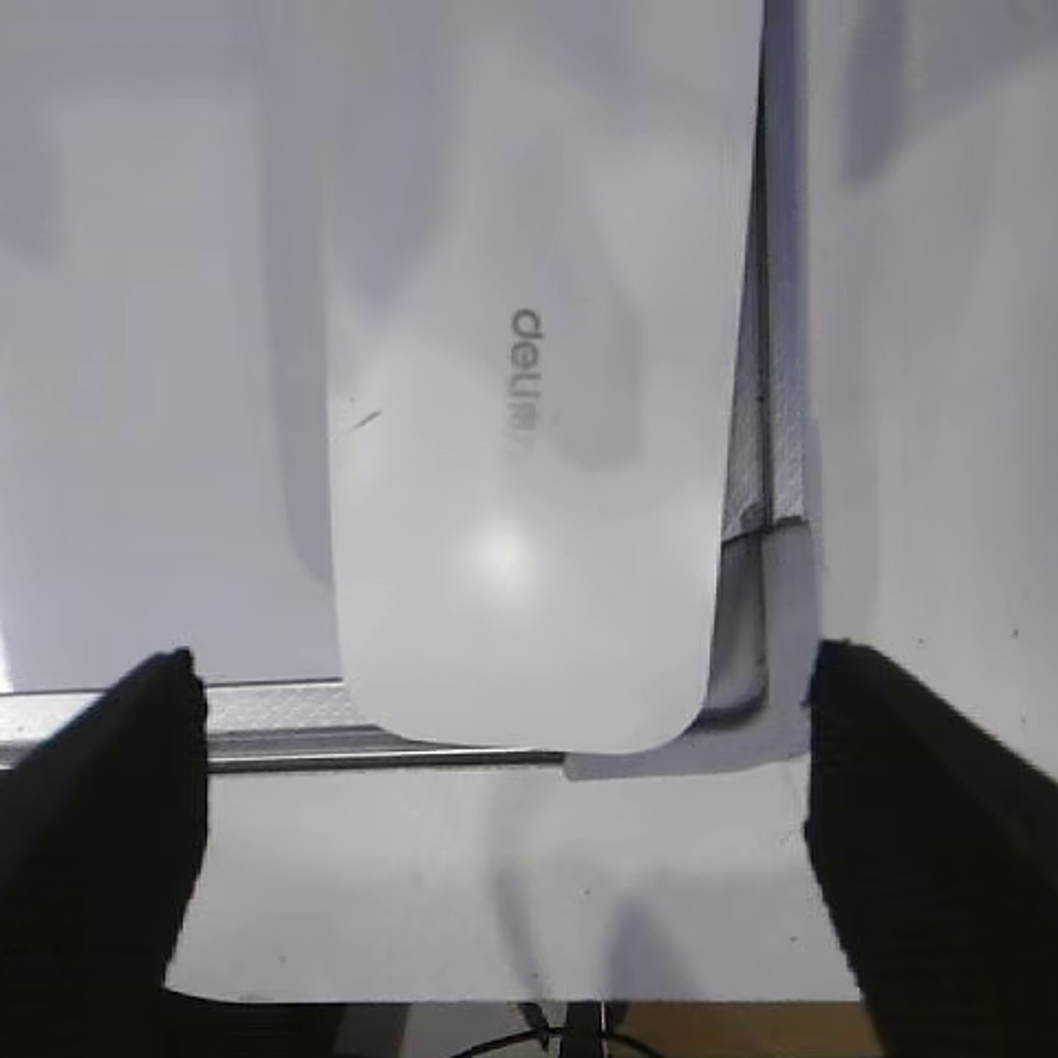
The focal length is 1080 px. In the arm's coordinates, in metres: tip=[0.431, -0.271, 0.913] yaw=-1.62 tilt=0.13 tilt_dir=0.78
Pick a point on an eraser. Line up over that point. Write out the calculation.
Eraser: at (530, 375)
Going straight down, the gripper lands at: (530, 529)
Error right in the picture ~ 0.000 m
Error up in the picture ~ 0.025 m
Picture right, in the arm's axes = (cos(yaw), sin(yaw)) = (cos(-1.62), sin(-1.62)) = (-0.049, -0.999)
Picture up, in the arm's axes = (-sin(yaw), cos(yaw)) = (0.999, -0.049)
Move = error right * picture right + error up * picture up = 0.000 * (-0.049, -0.999) + 0.025 * (0.999, -0.049) = (0.025, -0.001) m
New position = tip + move = (0.431, -0.271) + (0.025, -0.001) = (0.456, -0.272) m
Length of the move = sqrt(0.025**2 + (-0.001)**2) = 0.025 m
Lined up already (within 0.02 m)? 0.025 >= 0.02, so no
